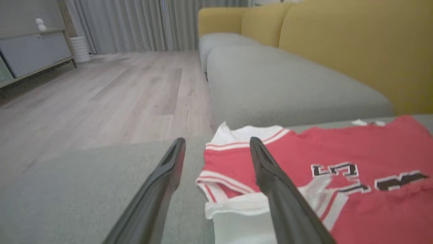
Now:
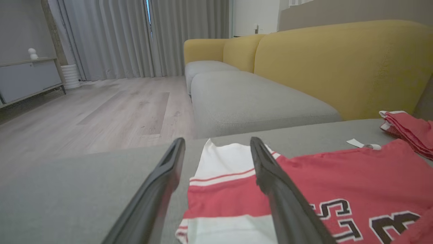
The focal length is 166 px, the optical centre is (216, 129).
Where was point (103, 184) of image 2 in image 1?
[118, 201]
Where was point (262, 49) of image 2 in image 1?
[291, 20]
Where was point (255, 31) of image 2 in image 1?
[281, 0]
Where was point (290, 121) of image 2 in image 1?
[334, 112]
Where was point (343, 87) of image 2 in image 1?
[398, 72]
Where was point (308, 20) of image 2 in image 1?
out of view
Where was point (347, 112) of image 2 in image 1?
[399, 103]
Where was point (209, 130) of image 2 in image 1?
[235, 118]
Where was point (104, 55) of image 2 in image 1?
[114, 26]
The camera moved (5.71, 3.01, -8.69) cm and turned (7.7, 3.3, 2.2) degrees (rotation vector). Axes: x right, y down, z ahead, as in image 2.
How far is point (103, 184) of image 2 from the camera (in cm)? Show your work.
In image 1: (118, 201)
Lens distortion: small
With the camera's turn undone = (118, 201) rotated by (-7.7, -3.3, -2.2) degrees = (100, 237)
Disparity in y = 237 − 184 = 53 px
Pixels from centre = 237 − 129 = 108 px
Depth = (focal length × move down − pixels from centre × move ahead) ÷ disparity = (166 × 3.01 − 108 × (-8.69)) ÷ 53 = (499.66 − (-938.52)) ÷ 53 = 1438.18 ÷ 53 = 27.1 cm
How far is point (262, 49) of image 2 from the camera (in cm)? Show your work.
In image 1: (291, 20)
Lens distortion: small
With the camera's turn undone = (291, 20) rotated by (-7.7, -3.3, -2.2) degrees = (271, 49)
Disparity in x = 271 − 262 = 9 px, too small to triangulate
Estimated depth ≈ 139.3 cm
